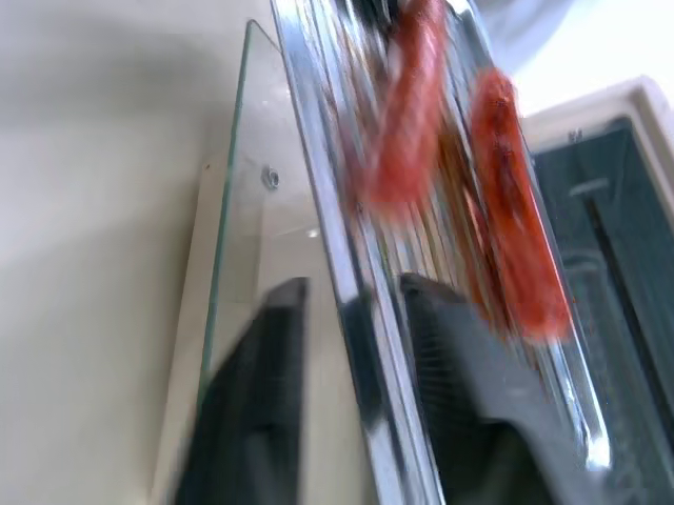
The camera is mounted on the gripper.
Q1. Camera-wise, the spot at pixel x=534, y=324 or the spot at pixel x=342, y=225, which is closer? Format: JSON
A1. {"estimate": "spot at pixel x=342, y=225"}

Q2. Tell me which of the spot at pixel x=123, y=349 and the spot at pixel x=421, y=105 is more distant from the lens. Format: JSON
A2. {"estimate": "spot at pixel x=123, y=349"}

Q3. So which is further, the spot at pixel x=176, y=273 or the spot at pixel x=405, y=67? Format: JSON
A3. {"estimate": "spot at pixel x=176, y=273"}

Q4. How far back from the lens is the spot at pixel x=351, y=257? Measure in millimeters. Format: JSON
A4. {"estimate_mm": 91}

